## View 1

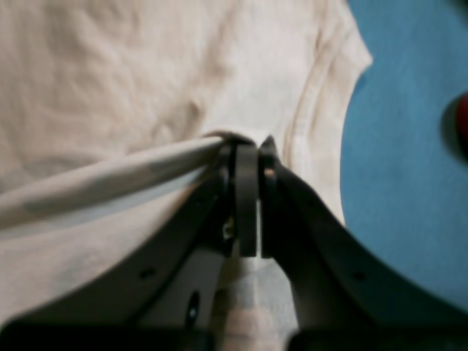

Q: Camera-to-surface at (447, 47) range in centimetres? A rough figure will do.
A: The depth is 15cm.
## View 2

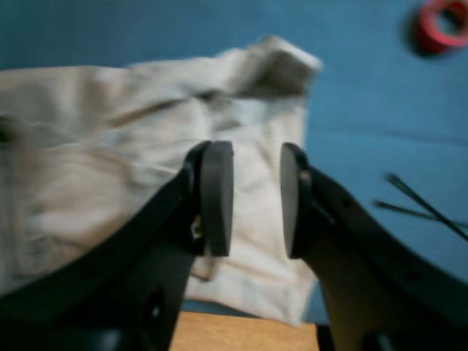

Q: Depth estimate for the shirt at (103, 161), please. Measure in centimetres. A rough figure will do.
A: Somewhere near 20cm.
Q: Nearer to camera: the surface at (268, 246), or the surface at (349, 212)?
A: I'd say the surface at (349, 212).
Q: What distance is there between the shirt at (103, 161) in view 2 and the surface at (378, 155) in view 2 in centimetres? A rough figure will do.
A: Straight line: 22cm.
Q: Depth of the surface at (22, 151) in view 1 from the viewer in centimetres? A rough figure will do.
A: About 16cm from the camera.
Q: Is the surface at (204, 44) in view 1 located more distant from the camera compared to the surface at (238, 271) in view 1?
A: yes
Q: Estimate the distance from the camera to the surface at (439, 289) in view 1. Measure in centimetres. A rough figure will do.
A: 13cm from the camera.
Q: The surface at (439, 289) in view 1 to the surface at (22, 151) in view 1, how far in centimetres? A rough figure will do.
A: It comes to 24cm.
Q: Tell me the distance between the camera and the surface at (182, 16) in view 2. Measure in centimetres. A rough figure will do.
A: Looks like 22cm.
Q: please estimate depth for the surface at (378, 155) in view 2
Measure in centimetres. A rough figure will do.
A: That's 22cm.
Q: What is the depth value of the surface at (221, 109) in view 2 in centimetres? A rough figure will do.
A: Its depth is about 22cm.
